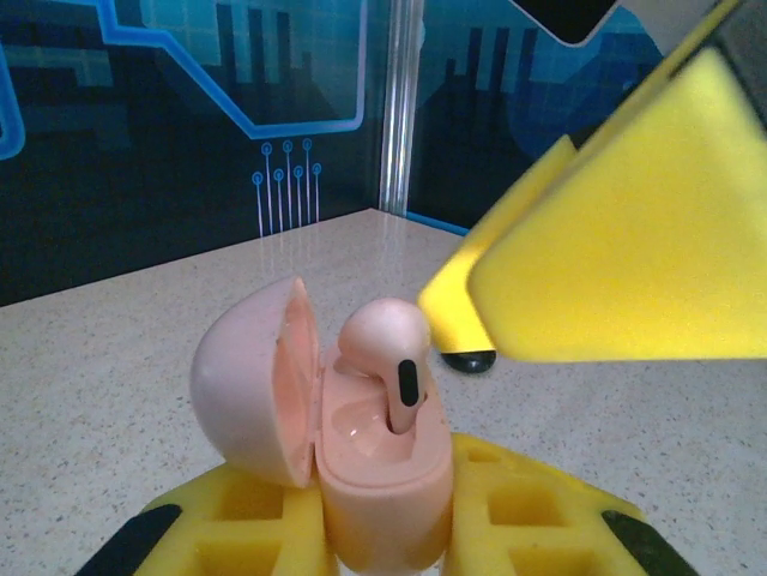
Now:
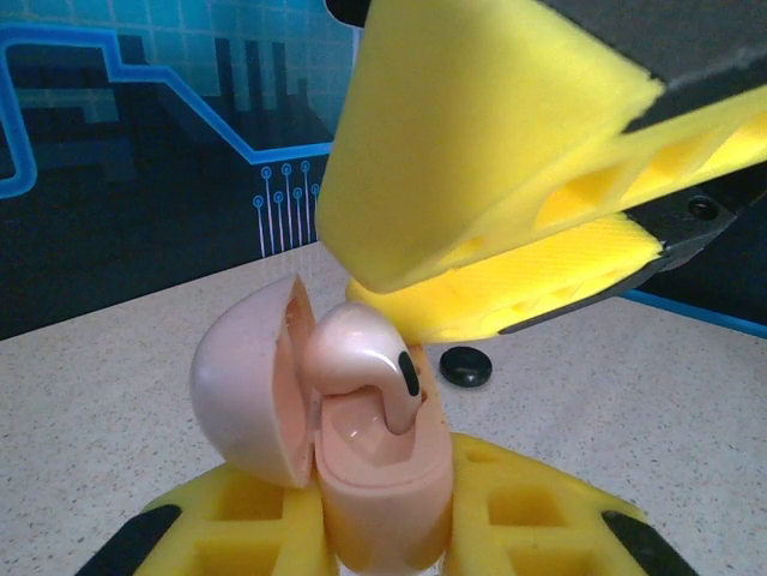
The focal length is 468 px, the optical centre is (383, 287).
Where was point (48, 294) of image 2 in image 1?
[36, 265]
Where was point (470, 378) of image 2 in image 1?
[473, 364]
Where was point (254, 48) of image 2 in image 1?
[257, 17]
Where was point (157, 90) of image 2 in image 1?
[155, 55]
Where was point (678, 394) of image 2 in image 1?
[687, 387]
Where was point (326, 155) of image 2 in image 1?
[329, 134]
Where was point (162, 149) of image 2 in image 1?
[158, 118]
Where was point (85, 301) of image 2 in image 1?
[75, 274]
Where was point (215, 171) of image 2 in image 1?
[213, 144]
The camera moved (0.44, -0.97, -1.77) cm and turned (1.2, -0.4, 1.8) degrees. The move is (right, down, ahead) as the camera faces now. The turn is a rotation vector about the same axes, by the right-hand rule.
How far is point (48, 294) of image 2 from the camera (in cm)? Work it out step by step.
Match in image 1: (36, 265)
Lens distortion: small
With the camera's turn undone = (36, 265) rotated by (-1.2, 0.4, -1.8) degrees = (41, 286)
Disparity in y = 286 - 294 = -8 px, too small to triangulate
Depth ≈ 50.3 cm
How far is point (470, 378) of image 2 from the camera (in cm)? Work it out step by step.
Match in image 1: (473, 364)
Lens distortion: small
With the camera's turn undone = (473, 364) rotated by (-1.2, 0.4, -1.8) degrees = (479, 371)
Disparity in x = 479 - 470 = 9 px, too small to triangulate
Depth ≈ 41.8 cm
